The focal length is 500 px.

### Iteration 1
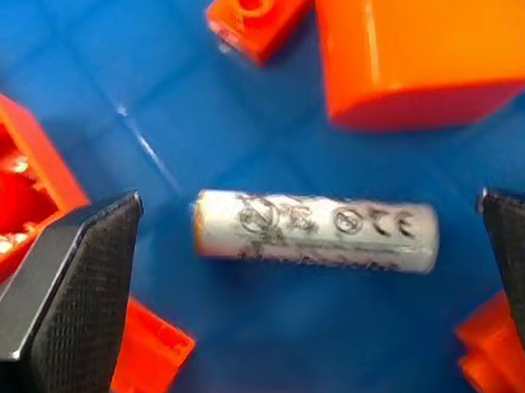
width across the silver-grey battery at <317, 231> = 13 mm
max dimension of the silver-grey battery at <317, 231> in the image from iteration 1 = 48 mm

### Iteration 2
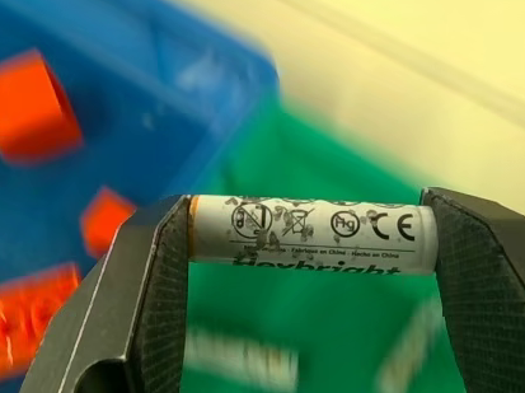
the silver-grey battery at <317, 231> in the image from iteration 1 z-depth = 99 mm
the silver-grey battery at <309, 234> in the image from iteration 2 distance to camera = 95 mm
